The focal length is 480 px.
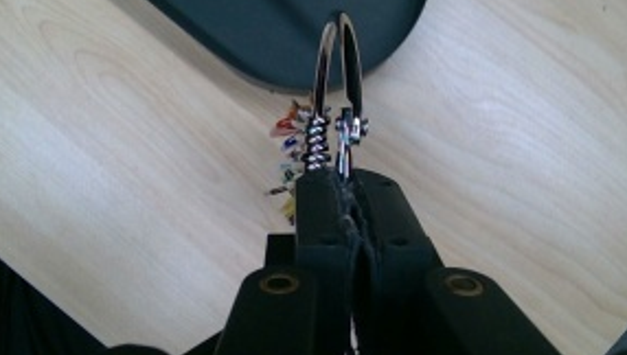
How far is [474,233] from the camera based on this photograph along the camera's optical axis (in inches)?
12.55

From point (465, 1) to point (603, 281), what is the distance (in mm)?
209

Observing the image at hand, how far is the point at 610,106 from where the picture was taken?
1.046 feet

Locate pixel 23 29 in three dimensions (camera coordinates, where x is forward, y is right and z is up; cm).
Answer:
(31.1, -19.1, 9.7)

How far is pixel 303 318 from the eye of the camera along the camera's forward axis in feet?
0.214

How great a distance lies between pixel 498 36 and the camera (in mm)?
316

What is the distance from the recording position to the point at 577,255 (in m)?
0.320

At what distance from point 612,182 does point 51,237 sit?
0.377m

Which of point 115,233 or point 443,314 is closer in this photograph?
point 443,314

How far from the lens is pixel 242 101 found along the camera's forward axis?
31.5 cm

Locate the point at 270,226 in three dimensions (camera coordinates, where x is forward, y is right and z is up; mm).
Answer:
(316, -28, -33)

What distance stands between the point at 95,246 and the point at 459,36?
27.9 cm

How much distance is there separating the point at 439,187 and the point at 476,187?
2.5 cm

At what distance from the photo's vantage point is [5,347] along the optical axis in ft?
1.162

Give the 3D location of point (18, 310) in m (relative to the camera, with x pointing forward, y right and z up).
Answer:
(0.360, -0.228, -0.103)

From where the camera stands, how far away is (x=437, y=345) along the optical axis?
0.066 metres

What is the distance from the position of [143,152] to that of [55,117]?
0.063 m

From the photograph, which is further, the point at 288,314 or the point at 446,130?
the point at 446,130

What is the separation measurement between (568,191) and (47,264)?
35.3 centimetres

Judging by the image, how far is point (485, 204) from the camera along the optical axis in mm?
318

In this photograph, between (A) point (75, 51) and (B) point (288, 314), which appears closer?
(B) point (288, 314)
